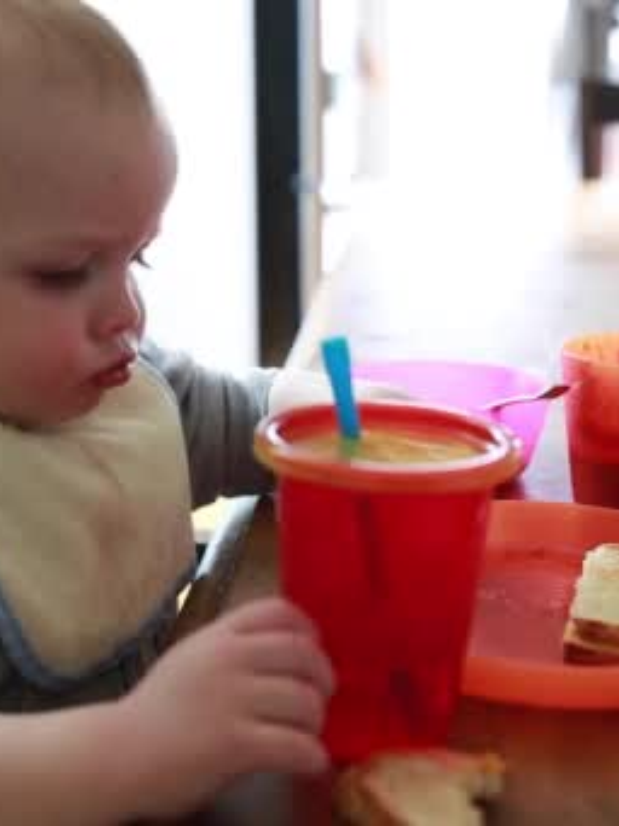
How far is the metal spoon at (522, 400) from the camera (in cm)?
83.6
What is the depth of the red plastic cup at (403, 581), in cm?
53.7
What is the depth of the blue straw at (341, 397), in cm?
55.1
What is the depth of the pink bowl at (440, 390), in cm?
100.8
